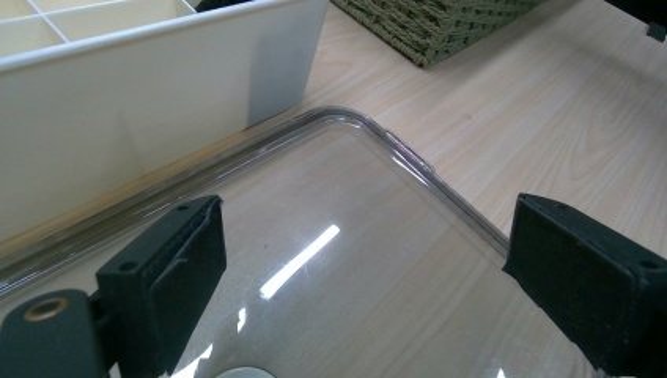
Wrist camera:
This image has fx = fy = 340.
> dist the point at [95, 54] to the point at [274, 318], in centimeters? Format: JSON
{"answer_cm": 11.2}
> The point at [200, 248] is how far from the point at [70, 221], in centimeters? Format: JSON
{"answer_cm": 10.2}
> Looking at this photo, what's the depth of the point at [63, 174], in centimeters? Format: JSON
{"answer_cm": 12.7}
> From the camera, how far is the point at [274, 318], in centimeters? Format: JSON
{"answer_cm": 14.0}
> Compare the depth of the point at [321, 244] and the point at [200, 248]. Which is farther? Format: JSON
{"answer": "point at [321, 244]"}
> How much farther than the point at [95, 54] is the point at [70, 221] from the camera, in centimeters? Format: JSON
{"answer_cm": 4.1}
